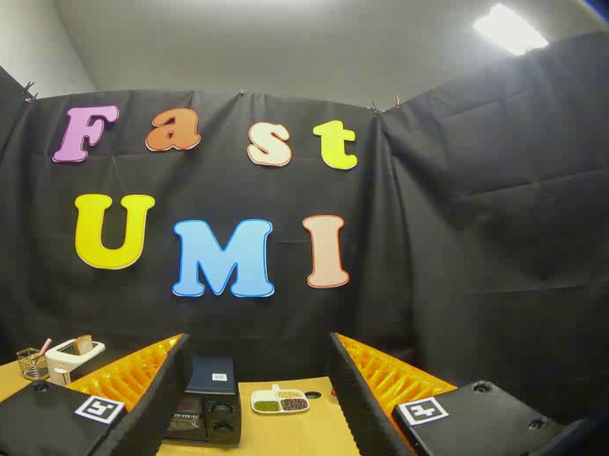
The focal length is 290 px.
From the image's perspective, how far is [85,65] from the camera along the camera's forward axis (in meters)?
1.84

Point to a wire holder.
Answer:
[31,362]

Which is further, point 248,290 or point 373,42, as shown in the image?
point 373,42

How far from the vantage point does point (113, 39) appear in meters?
1.66

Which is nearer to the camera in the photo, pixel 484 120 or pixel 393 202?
pixel 484 120

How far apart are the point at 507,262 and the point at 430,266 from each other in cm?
27.4

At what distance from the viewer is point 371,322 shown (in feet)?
3.11

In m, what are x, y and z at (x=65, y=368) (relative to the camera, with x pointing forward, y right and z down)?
(0.387, -0.512, 0.364)

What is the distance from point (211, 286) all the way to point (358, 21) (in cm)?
251.7

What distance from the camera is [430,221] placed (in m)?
0.89

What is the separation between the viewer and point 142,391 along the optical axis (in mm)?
76

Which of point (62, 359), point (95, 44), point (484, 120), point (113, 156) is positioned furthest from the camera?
point (95, 44)

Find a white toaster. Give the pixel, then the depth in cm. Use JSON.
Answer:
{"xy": [73, 356], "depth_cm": 46.5}

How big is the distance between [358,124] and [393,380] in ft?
4.46

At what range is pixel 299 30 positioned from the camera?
1.88 meters

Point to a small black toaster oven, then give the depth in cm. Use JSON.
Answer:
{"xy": [206, 413], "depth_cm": 36.3}

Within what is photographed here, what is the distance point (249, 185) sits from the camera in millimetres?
1031

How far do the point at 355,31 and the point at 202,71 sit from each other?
1.50 m

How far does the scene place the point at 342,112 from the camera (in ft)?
4.20

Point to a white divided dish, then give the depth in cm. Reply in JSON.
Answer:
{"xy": [279, 401], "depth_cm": 63.7}

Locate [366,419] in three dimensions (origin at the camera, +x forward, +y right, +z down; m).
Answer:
(0.078, 0.025, 0.077)
